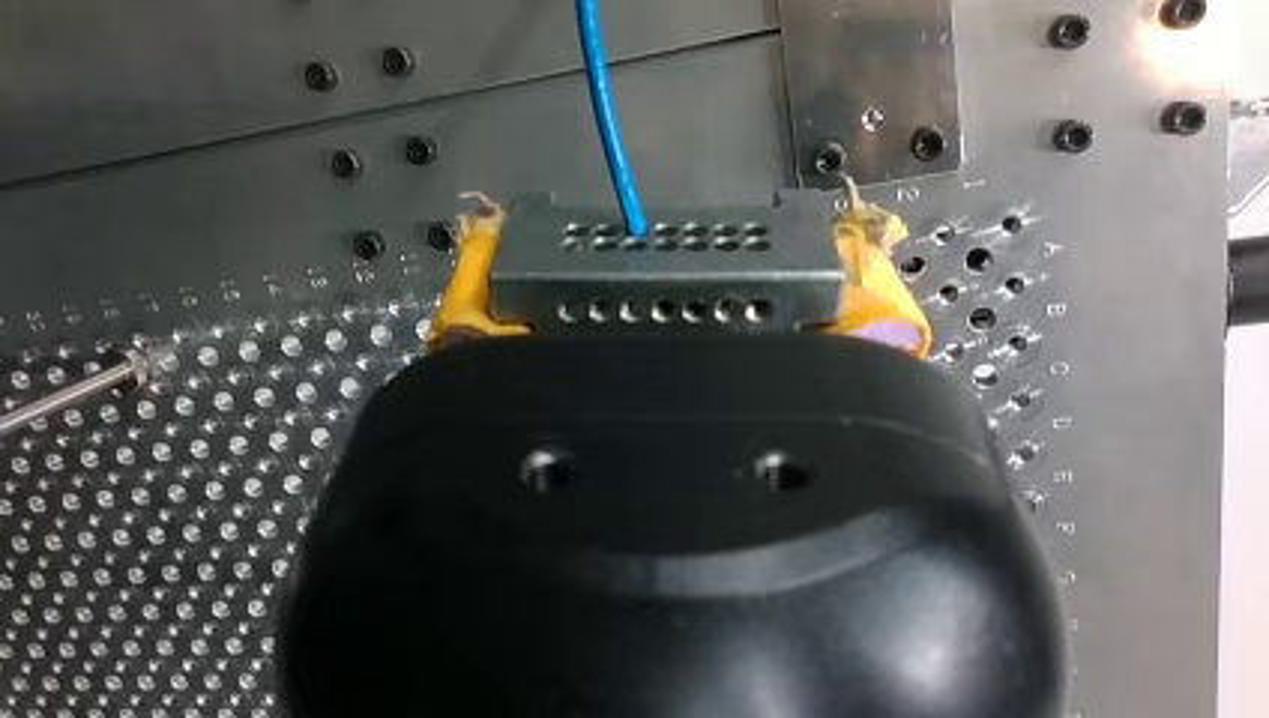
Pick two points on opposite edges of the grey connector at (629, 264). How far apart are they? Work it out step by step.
Real span ~ 4.7 cm
Edges: (491, 269), (838, 258)
Span in pixels = sqrt((838 - 491)**2 + (269 - 258)**2) = 347 px
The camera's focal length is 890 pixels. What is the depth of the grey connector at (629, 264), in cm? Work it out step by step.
Distance = focal length * real span / span in pixels = 890 * 4.7 / 347 = 12.1 cm
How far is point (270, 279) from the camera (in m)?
0.356
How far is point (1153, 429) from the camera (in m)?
0.301
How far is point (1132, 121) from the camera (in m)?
0.272
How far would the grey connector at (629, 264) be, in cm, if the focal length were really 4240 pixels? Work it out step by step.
Distance = focal length * real span / span in pixels = 4240 * 4.7 / 347 = 57.4 cm
